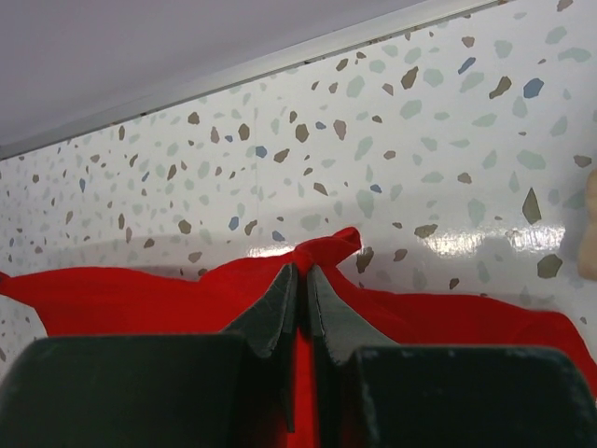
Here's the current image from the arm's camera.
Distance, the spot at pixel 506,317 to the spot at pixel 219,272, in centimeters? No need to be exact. Just about 27 centimeters.
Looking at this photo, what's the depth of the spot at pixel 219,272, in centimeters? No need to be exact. That's 39 centimeters.
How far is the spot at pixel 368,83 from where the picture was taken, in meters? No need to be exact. Looks like 0.34 meters.
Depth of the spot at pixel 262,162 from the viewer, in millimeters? Close to 384 millimeters.
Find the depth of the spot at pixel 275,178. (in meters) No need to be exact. It's roughly 0.38 meters from the lens.
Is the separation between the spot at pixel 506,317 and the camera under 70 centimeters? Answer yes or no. yes
